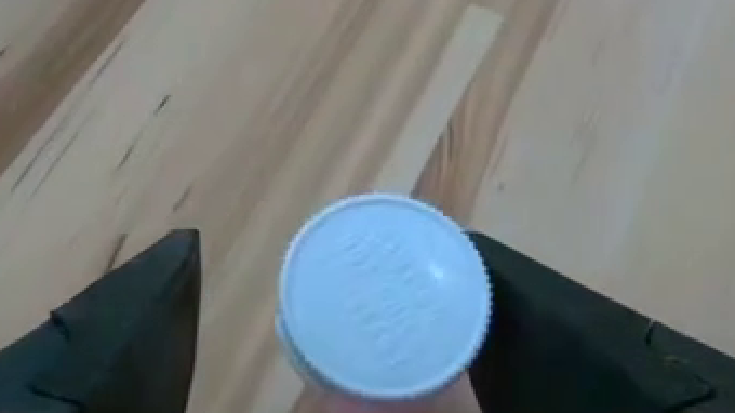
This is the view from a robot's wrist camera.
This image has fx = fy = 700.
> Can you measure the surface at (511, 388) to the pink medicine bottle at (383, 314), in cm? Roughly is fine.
About 2 cm.
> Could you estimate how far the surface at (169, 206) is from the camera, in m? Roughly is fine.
That's 0.16 m.
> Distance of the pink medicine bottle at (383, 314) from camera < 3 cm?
no
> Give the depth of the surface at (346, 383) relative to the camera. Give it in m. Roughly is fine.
The camera is 0.08 m from the surface at (346, 383).
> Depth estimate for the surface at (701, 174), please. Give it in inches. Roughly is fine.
Roughly 7 in from the viewpoint.
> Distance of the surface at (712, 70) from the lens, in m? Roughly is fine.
It's 0.18 m away.
